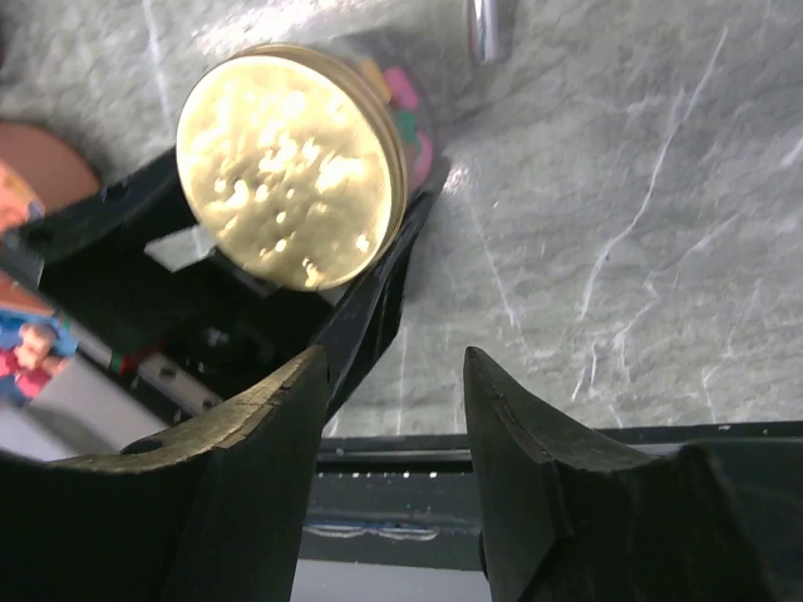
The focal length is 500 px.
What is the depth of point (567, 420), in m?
0.092
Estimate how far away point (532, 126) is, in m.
0.204
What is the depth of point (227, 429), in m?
0.085
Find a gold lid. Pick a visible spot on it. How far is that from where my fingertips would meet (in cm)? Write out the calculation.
Where the fingertips would meet: at (393, 359), depth ≈ 14.9 cm
Gold lid: at (285, 166), depth ≈ 16.5 cm
Ahead = object depth - fingertip depth = 16.5 - 14.9 = 1.6 cm
Right of the fingertips ≈ -3.7 cm
Down from the fingertips ≈ -6.3 cm
Total distance = sqrt(ahead^2 + right^2 + down^2) = sqrt(1.6^2 + (-3.7)^2 + (-6.3)^2) = 7.5 cm
